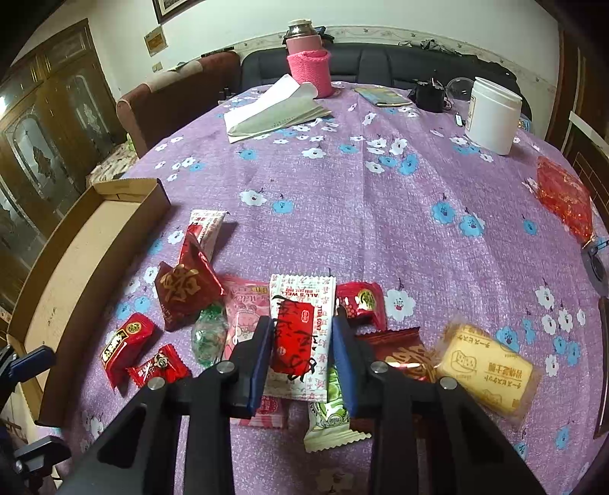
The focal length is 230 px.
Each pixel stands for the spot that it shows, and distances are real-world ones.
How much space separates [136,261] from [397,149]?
0.305 meters

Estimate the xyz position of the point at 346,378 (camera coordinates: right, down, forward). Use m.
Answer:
(0.017, 0.043, 0.079)

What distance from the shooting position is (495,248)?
0.148 meters

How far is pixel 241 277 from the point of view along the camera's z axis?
0.554 feet

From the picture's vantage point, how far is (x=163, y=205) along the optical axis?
8.88 inches

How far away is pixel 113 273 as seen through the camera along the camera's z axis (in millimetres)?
174

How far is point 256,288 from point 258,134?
0.886 ft

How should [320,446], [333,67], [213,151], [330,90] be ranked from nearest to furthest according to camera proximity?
[320,446] < [213,151] < [330,90] < [333,67]

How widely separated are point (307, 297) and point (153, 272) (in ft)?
0.493

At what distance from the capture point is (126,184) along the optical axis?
240mm

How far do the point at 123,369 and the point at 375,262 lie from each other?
8.14 inches

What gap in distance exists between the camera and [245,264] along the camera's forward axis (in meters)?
0.174

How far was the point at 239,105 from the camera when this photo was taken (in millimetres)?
435

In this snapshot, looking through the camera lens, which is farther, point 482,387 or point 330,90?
point 330,90

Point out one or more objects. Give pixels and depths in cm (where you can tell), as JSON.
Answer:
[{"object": "red mesh bag", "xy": [563, 194]}, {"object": "yellow cake packet", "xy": [487, 369], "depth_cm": 9.3}, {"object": "dark red pouch", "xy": [187, 293], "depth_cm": 13.8}, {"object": "white-and-red snack packet", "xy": [301, 331], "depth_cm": 11.7}, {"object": "white jar", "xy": [493, 114]}, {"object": "pink packet", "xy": [244, 308], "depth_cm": 13.2}]

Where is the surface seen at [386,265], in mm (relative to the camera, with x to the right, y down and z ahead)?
(60, 2, 157)

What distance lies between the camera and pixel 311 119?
31.6 cm

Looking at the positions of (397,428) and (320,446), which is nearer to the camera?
(397,428)
